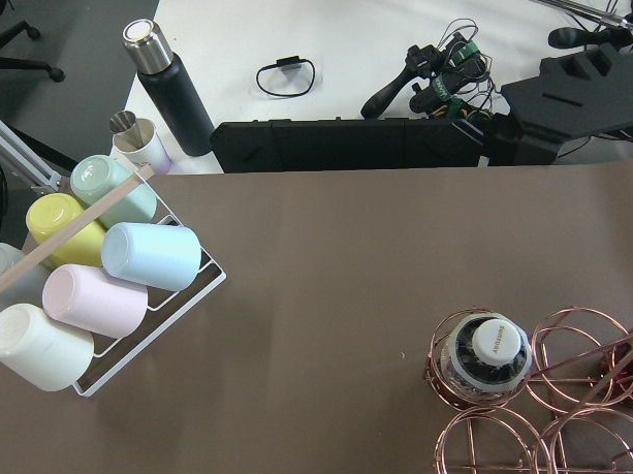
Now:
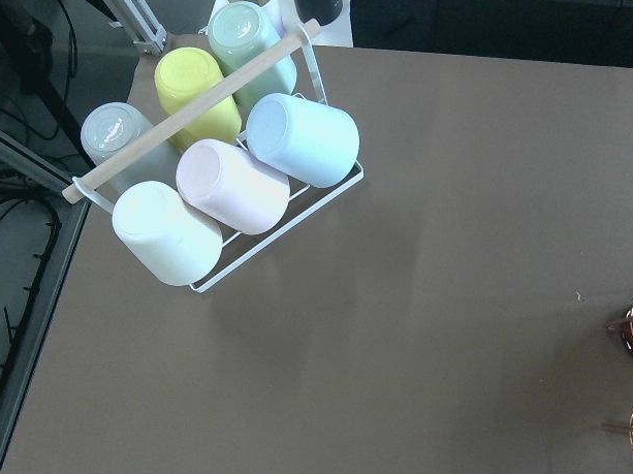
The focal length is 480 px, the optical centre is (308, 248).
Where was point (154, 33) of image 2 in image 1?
[48, 179]
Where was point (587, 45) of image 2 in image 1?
[395, 154]
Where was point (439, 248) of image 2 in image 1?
[289, 329]
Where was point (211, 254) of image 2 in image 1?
[80, 358]
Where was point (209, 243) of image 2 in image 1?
[76, 348]
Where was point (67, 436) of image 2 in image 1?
out of view
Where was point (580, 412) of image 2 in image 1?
[413, 456]
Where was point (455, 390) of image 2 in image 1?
[309, 453]
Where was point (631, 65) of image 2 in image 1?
[434, 164]
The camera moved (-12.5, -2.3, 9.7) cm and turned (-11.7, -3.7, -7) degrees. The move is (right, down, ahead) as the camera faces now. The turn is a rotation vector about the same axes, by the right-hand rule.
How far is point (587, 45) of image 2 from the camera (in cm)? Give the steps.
Match in image 1: (395, 154)
Lens distortion: small
Corrected for the turn = (395, 154) rotated by (11.7, 3.7, 7) degrees = (452, 59)
Disparity in x = 452 - 587 = -135 px
Pixels from centre = 452 - 308 = 144 px
Depth = (focal length · move right - pixels from centre · move ahead) / disparity = (480 · (-12.5) - 144 · 9.7) / (-135) = (-6000 - 1396.8) / (-135) = -7396.8 / (-135) = 54.8 cm
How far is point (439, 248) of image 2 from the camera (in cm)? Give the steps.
Match in image 1: (289, 329)
Lens distortion: small
Corrected for the turn = (289, 329) rotated by (11.7, 3.7, 7) degrees = (316, 229)
Disparity in x = 316 - 439 = -123 px
Pixels from centre = 316 - 308 = 8 px
Depth = (focal length · move right - pixels from centre · move ahead) / disparity = (480 · (-12.5) - 8 · 9.7) / (-123) = (-6000 - 77.6) / (-123) = -6077.6 / (-123) = 49.4 cm
